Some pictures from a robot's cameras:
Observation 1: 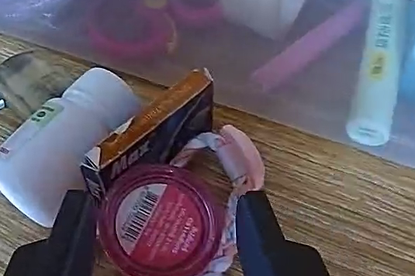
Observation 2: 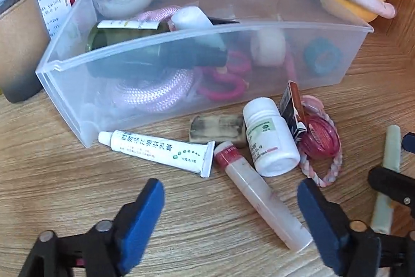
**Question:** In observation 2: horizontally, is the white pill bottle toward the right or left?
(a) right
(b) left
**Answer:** a

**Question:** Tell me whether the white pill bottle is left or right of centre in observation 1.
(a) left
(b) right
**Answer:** a

